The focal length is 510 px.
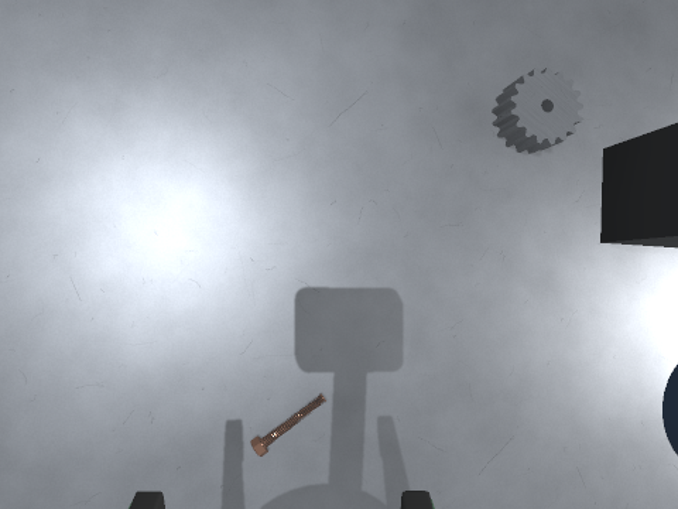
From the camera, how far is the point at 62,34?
225mm

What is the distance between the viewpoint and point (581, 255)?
0.874 ft

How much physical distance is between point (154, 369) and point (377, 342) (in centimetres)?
10.4

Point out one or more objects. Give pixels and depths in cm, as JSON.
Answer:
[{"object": "bolt", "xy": [284, 427], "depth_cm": 23.1}, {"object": "gear", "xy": [537, 110], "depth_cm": 24.4}]

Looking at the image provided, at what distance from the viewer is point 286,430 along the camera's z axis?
0.23 metres

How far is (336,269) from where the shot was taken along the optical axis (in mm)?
243

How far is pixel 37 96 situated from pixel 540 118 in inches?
9.10

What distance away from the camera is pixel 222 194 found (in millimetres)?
235

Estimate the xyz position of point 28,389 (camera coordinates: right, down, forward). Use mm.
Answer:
(-136, 59, 217)

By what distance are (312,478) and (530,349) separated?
124 mm

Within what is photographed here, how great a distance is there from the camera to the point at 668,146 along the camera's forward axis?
22.9 centimetres

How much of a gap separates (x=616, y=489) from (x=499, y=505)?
0.208 ft

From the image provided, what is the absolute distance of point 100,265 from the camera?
0.736 feet

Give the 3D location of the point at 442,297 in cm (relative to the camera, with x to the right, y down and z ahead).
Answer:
(5.1, 2.1, 25.2)

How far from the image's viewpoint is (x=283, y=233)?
0.24 metres
